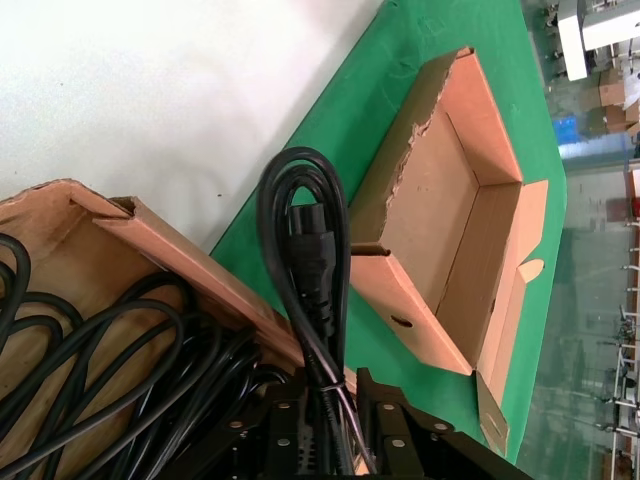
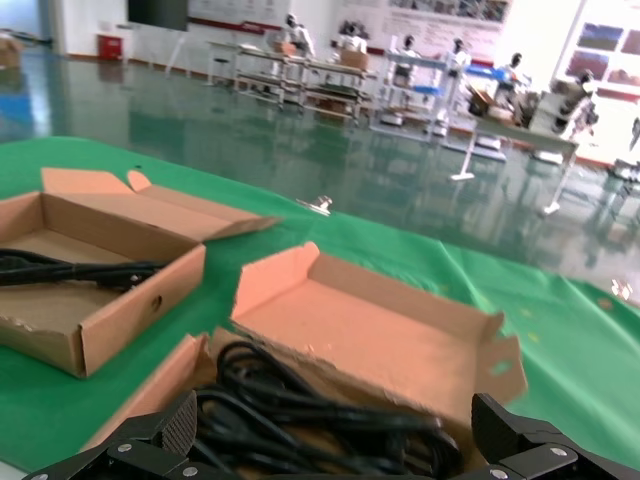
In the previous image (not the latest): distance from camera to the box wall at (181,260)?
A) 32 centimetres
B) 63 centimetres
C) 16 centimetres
C)
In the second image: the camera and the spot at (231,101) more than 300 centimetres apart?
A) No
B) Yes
B)
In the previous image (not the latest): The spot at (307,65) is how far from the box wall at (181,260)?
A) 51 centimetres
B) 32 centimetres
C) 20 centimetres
C)
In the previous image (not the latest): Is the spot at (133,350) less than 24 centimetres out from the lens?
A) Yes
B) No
A)
